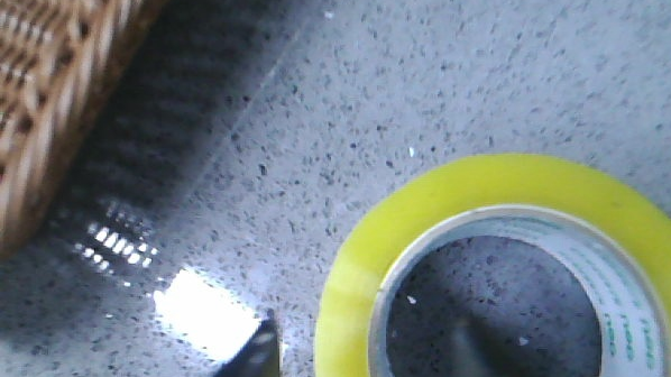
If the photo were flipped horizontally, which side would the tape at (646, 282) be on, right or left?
left

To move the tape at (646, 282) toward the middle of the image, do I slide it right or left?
left

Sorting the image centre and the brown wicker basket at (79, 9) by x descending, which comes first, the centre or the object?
the centre

